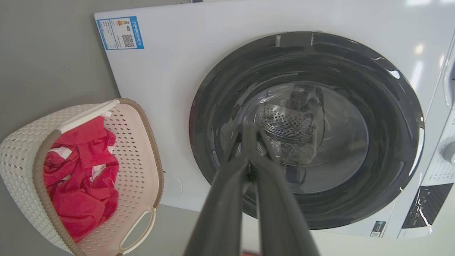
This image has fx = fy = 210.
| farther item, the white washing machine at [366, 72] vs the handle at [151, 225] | the handle |
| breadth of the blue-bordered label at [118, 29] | 0.06 m |
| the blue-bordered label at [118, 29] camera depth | 0.45 m |
